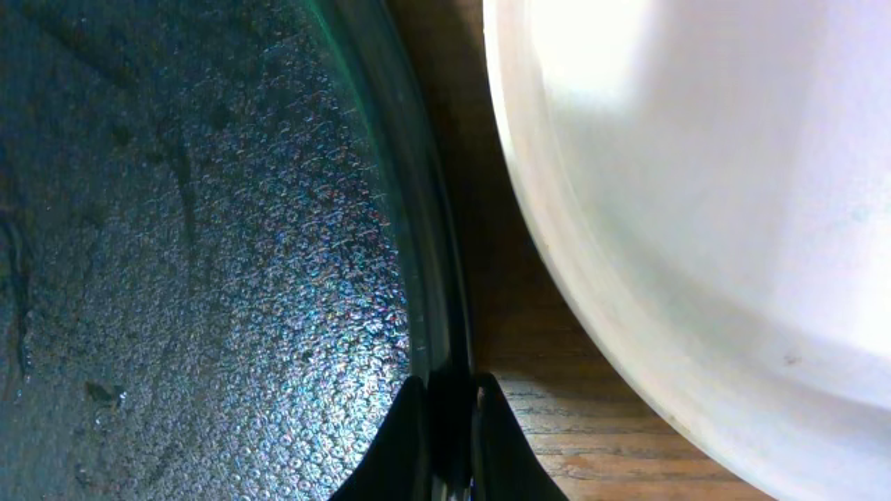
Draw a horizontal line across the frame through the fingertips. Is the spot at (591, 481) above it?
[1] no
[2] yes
1
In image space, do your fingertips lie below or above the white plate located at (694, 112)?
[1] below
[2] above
1
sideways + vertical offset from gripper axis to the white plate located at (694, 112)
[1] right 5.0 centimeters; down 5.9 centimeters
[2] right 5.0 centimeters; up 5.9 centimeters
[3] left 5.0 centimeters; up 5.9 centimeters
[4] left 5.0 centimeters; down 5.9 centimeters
2
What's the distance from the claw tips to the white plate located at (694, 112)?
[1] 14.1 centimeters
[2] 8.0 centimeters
2
